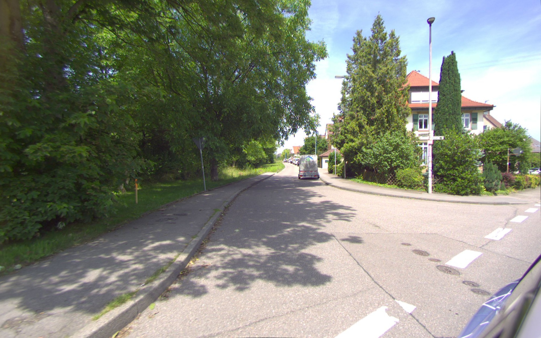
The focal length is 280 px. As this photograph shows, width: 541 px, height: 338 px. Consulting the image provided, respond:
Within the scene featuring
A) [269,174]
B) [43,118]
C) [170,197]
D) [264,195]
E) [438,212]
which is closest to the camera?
[43,118]

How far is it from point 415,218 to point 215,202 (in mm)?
6458

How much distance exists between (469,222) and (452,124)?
9982mm

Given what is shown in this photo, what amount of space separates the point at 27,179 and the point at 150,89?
2696mm

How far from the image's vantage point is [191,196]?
11.7m

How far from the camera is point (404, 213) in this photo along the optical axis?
355 inches

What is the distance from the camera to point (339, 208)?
9567 millimetres

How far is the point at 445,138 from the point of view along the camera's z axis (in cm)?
1516

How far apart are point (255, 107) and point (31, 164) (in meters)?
11.6

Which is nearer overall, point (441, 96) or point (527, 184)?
point (441, 96)

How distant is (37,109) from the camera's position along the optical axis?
474cm

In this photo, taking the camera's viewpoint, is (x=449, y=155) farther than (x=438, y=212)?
Yes

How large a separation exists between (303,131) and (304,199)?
27.0 feet

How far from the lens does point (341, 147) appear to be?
21.9m

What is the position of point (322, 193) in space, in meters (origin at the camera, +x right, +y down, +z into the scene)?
(2.78, 1.34, 14.00)

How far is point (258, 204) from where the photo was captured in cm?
1023

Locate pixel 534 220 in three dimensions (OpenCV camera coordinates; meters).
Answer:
(7.94, 1.55, 8.30)

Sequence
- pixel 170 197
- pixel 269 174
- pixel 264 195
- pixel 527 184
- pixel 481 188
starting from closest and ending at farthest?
1. pixel 170 197
2. pixel 264 195
3. pixel 481 188
4. pixel 527 184
5. pixel 269 174

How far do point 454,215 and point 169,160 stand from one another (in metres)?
27.9

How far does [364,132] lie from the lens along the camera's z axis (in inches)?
740

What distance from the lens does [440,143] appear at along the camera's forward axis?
15988mm

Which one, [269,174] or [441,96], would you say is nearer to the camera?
[441,96]

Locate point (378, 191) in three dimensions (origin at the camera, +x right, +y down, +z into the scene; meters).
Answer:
(5.83, 1.27, 14.66)
